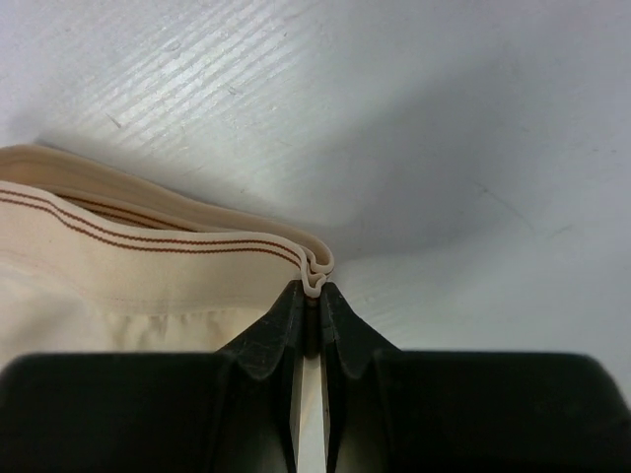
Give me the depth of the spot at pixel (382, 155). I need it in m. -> 0.145 m
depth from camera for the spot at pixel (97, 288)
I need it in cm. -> 16.7 cm
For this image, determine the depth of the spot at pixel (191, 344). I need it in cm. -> 18.1 cm
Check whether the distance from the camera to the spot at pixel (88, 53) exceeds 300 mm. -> No
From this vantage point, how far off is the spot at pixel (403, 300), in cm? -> 17.6 cm
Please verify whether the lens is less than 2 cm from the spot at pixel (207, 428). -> No
